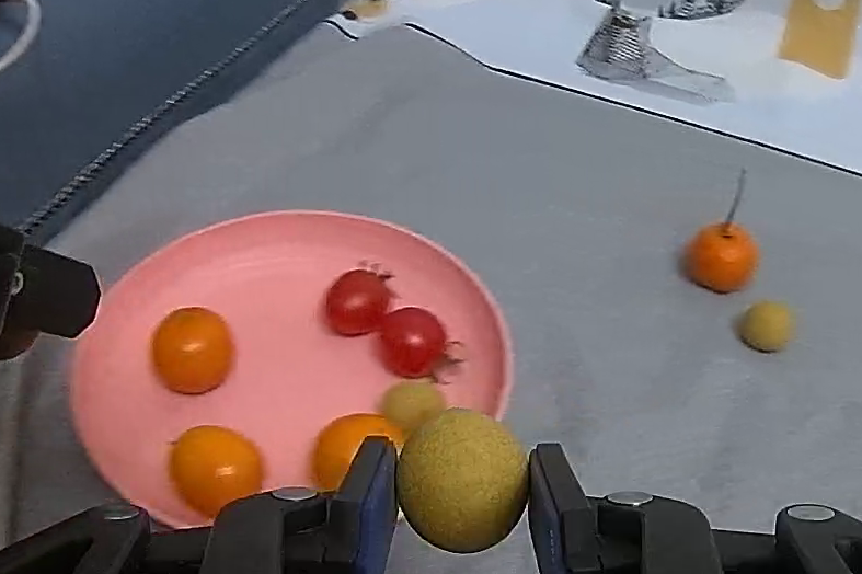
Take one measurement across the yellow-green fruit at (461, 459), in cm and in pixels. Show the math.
Physical size ≈ 2.5 cm
Opposite edges: (461, 409), (461, 552)
Apparent size = 552 - 409 = 143 px
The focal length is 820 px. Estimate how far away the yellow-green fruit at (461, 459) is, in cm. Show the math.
Distance from the camera = focal length * physical size / apparent size = 820 * 2.5 / 143 = 14.3 cm
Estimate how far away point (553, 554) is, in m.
0.10
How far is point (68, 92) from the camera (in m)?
0.41
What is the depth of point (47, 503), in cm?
31.1
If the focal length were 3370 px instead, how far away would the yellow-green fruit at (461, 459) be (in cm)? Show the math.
Distance from the camera = focal length * physical size / apparent size = 3370 * 2.5 / 143 = 58.9 cm
